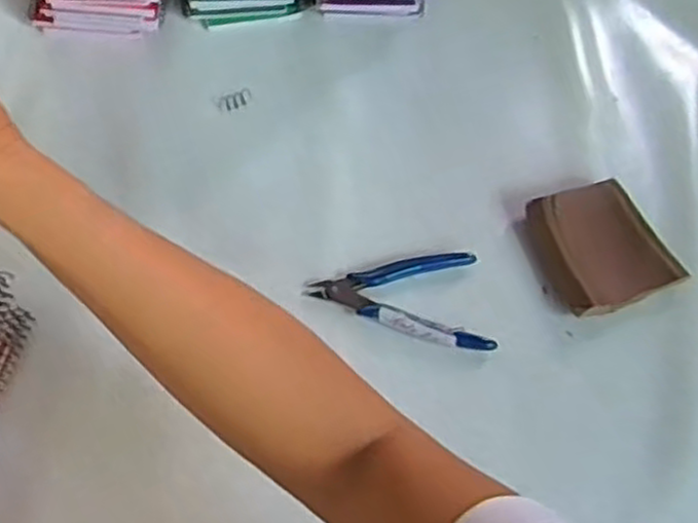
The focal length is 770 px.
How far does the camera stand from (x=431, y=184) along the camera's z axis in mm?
610

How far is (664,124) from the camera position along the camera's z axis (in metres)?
0.689

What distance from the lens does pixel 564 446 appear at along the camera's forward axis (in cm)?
53.0

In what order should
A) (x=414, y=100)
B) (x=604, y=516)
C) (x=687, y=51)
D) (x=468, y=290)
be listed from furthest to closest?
(x=687, y=51), (x=414, y=100), (x=468, y=290), (x=604, y=516)

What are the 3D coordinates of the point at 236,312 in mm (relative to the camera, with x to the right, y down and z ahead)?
(-48, 22, 327)

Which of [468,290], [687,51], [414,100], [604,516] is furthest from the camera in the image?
[687,51]

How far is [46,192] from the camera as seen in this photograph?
28.1 centimetres

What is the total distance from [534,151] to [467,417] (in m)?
0.233

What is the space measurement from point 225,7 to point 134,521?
0.406m

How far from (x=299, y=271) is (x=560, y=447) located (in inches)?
7.89

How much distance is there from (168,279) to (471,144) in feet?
1.238

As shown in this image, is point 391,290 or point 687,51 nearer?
point 391,290

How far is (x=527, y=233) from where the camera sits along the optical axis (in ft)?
1.958

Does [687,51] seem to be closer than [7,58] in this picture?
No

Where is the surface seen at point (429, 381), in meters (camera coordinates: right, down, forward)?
(0.050, 0.079, 0.535)

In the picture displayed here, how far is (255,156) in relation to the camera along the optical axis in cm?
59.0

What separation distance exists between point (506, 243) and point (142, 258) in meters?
0.349

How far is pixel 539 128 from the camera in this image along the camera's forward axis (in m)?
0.658

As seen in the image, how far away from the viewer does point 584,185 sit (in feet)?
2.074

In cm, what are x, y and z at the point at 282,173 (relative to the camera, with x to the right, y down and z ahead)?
(-5.2, -6.8, 58.9)

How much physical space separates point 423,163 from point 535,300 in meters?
0.131

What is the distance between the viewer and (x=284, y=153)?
0.595 m
